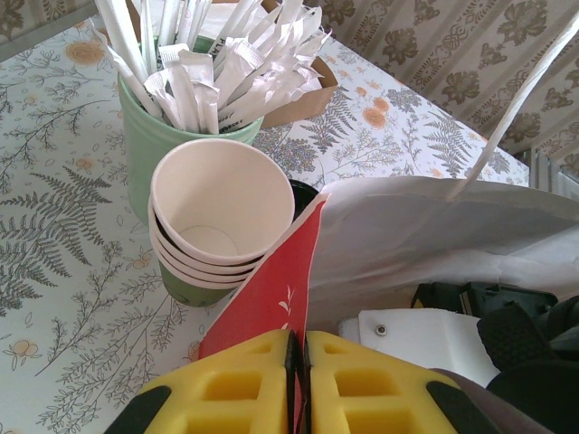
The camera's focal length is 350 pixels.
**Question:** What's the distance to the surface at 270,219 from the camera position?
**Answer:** 264 millimeters

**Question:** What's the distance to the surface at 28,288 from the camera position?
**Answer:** 292 millimeters

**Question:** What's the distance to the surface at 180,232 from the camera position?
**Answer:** 307 millimeters

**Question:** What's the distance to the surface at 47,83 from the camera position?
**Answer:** 391 millimeters

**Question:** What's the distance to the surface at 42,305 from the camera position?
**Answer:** 290 millimeters

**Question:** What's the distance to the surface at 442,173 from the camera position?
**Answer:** 558 millimeters

